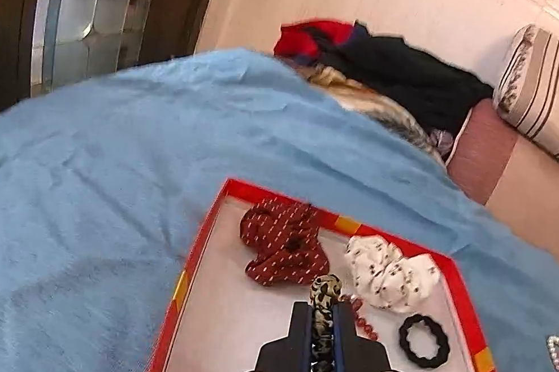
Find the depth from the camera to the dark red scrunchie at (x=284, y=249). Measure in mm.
272 mm
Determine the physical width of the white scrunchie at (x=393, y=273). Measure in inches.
3.2 in
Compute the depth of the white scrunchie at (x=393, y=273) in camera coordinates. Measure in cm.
28.6 cm
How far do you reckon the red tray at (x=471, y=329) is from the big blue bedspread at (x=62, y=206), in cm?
39.7 cm
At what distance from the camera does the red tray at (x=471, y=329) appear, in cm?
31.2 cm
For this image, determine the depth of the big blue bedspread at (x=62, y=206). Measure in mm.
236 mm
